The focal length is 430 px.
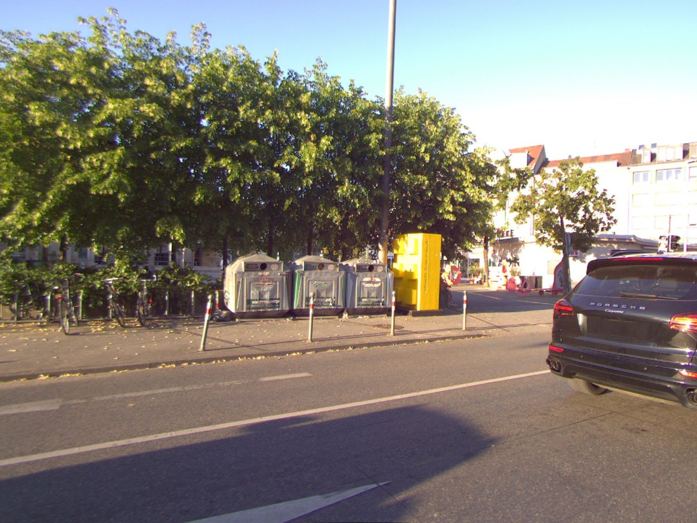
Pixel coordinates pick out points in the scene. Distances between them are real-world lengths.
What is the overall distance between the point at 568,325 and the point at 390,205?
1014cm

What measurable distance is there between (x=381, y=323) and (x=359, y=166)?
4751 millimetres

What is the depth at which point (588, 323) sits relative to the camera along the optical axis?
13.7 ft

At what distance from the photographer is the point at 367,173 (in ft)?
40.8

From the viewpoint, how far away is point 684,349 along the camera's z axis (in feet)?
11.2

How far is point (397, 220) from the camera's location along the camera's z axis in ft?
48.2

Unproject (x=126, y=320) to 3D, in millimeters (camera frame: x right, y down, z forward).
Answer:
(-5100, 1296, 10079)

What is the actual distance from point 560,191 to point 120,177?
2144cm

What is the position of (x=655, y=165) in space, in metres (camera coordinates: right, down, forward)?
(43.63, -13.13, 59.24)

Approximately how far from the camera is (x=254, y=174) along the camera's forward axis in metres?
11.1

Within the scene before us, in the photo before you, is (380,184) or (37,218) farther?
(380,184)

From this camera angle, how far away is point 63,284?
874 centimetres

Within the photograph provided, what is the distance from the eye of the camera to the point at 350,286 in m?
12.0

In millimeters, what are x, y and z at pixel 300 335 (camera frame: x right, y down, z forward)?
(-974, 1451, 8757)

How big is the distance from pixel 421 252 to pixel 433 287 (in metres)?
1.16

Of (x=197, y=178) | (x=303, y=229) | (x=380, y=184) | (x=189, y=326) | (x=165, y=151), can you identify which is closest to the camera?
(x=189, y=326)

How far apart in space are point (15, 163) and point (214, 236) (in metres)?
4.45

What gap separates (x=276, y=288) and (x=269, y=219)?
3192 mm

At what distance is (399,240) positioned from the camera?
13.7m

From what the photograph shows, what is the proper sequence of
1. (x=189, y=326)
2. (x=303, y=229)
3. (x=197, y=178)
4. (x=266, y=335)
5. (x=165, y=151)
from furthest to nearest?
(x=303, y=229), (x=197, y=178), (x=165, y=151), (x=189, y=326), (x=266, y=335)

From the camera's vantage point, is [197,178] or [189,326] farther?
[197,178]

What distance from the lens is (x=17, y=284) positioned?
397 inches

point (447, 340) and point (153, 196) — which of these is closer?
point (447, 340)
